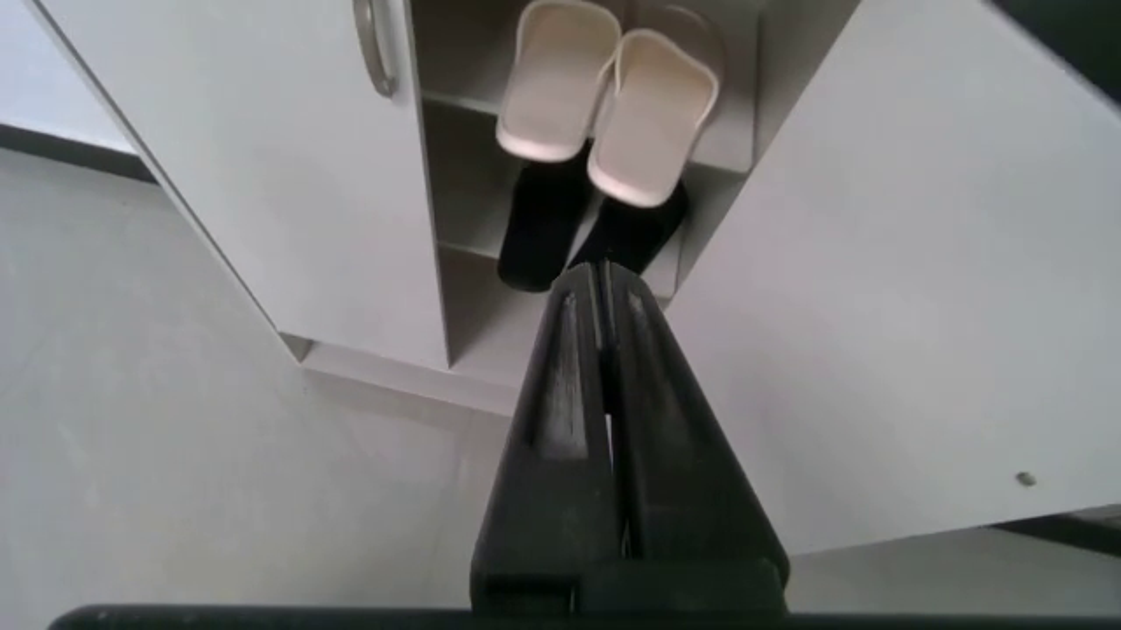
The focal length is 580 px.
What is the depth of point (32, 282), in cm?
103.8
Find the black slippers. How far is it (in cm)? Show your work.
Position in the image: (533, 237)
Edge pixels: (512, 200), (579, 226)
Span in the image = sqrt((579 - 512)^2 + (226 - 200)^2) = 72 px
Physical span: about 9.2 cm
Distance = focal length * physical span / span in the image = 580 * 9.2 / 72 = 74.1 cm
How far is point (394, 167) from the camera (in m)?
0.525
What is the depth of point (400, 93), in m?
0.439
